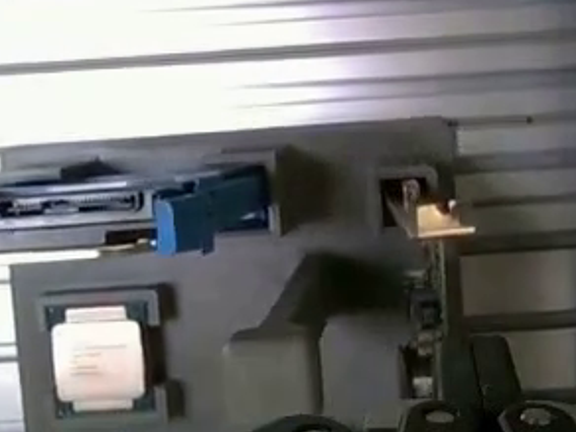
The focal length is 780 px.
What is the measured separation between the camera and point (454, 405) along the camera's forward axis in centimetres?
11.6

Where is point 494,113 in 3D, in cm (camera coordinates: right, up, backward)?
(10.0, 5.0, -36.6)

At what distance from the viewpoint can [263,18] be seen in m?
0.375

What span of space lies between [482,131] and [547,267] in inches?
2.94

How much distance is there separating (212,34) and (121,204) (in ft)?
0.547

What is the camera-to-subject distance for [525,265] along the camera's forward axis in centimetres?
37.4

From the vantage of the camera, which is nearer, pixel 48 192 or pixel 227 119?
pixel 48 192

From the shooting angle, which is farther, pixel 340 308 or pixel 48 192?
pixel 340 308

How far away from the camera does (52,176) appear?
350 millimetres

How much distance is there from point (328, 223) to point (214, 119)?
0.247 ft

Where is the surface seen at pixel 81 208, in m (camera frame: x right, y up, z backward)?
(-0.059, 0.003, -0.238)

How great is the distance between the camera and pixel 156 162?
388mm

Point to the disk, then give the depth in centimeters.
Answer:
(44, 216), 23.9 centimeters

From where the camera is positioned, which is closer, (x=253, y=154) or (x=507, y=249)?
(x=253, y=154)

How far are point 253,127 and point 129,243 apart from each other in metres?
0.161

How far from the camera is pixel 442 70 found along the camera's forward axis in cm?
36.7

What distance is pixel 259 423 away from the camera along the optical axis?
24.7 centimetres

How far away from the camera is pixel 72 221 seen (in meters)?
0.237
